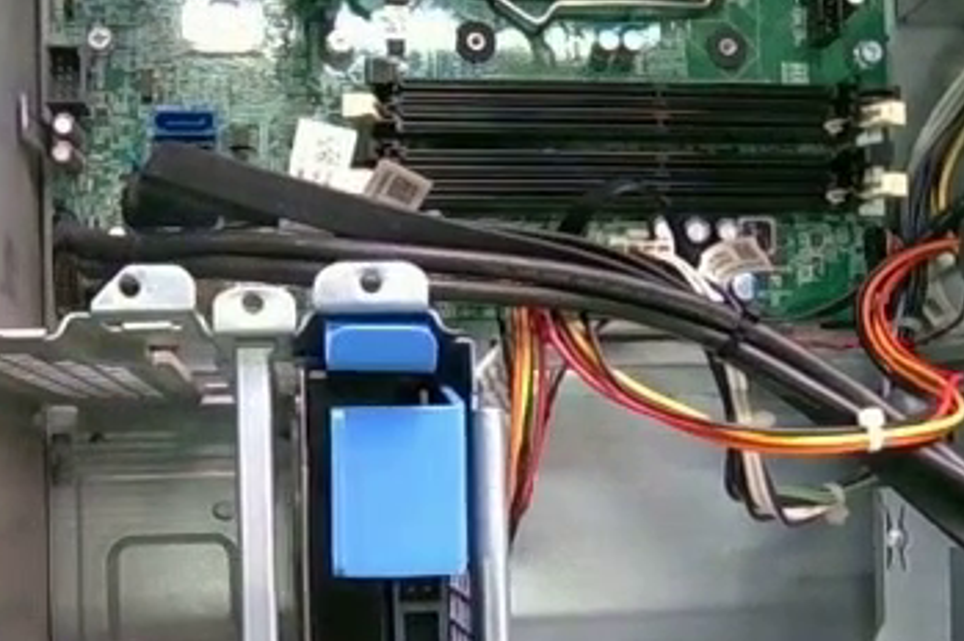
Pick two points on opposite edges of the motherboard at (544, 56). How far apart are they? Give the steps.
Actual size ~ 24.5 cm
Opposite edges: (48, 56), (885, 56)
Size in pixels = 885 - 48 = 837 px
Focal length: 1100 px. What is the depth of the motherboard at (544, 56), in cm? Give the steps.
Depth = focal length * actual size / size in pixels = 1100 * 24.5 / 837 = 32.2 cm
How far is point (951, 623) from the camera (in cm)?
28.4
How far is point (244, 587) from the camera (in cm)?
17.0
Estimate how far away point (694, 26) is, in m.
0.32
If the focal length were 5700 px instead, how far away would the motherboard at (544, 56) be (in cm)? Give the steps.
Depth = focal length * actual size / size in pixels = 5700 * 24.5 / 837 = 166.8 cm
